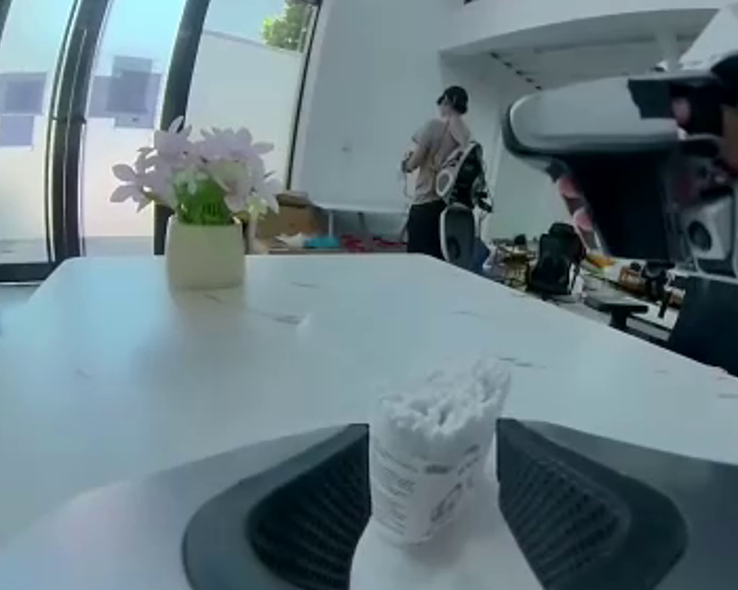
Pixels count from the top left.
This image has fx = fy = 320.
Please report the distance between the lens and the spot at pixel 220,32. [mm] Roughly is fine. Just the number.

1993

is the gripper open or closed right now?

partly open, around a white object

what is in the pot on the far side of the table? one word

flowers

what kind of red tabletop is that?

the tabletop is white, not red

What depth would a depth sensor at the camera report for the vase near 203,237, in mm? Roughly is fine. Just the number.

370

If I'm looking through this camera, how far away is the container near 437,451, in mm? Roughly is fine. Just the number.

92

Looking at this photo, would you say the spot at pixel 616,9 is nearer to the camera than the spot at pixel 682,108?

no

